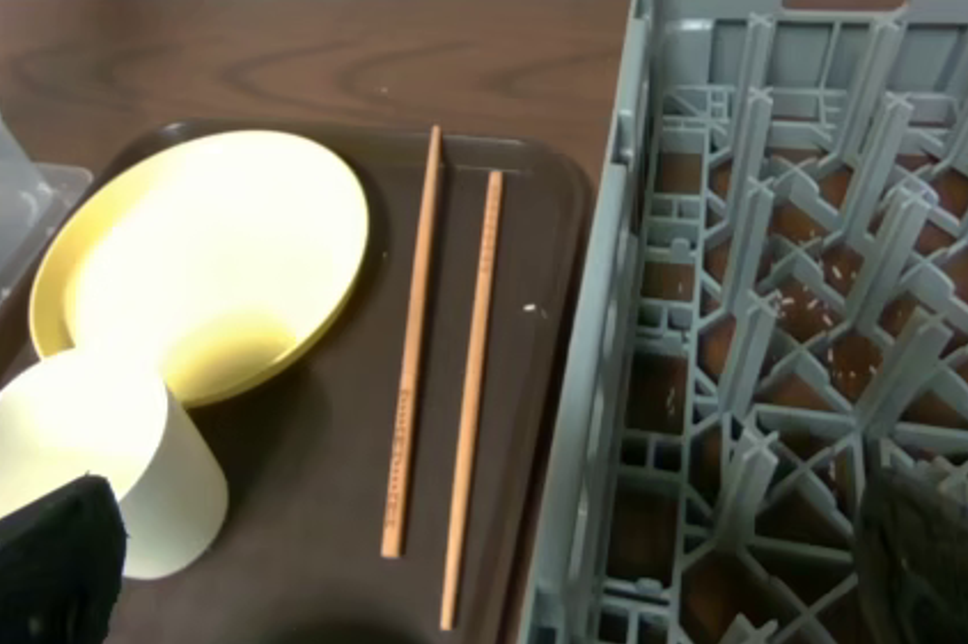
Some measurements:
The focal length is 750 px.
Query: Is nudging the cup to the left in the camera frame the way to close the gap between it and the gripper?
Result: no
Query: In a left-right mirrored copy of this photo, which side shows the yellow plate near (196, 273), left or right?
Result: right
